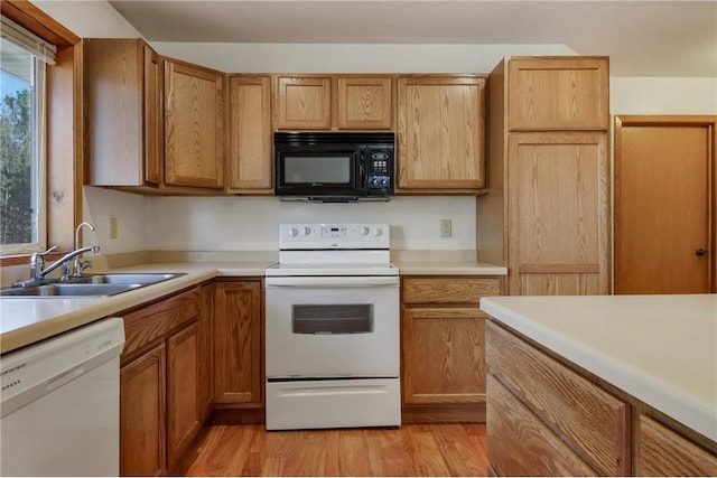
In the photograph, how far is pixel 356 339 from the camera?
210 cm

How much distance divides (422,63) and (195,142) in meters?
1.59

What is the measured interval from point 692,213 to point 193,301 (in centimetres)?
381

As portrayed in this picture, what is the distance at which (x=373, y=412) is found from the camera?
211 cm

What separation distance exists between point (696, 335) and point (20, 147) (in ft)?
7.81

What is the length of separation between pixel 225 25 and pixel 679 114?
3.49 meters

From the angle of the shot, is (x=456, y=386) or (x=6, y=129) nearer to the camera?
(x=6, y=129)

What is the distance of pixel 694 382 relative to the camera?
17.9 inches

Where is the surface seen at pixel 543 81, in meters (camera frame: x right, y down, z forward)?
(1.03, -0.88, 2.20)

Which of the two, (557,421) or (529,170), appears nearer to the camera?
(557,421)

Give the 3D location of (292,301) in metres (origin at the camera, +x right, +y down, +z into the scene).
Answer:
(-0.35, 0.33, 2.09)

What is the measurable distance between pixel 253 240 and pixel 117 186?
2.98 ft

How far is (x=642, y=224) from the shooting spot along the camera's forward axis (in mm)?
3229

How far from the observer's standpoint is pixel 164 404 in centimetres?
152

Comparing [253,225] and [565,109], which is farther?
[253,225]

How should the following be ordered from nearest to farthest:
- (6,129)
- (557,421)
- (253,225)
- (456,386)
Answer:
(557,421)
(6,129)
(456,386)
(253,225)

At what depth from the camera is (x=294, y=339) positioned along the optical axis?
6.85 feet

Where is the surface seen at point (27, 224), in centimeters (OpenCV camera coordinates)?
(-147, -6, 175)

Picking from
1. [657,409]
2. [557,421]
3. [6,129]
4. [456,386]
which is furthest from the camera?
[456,386]

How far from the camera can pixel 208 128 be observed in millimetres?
2318

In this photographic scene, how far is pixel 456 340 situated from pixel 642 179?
2317 millimetres

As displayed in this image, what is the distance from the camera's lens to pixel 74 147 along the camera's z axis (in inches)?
73.4

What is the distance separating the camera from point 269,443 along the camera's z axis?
1.99 metres
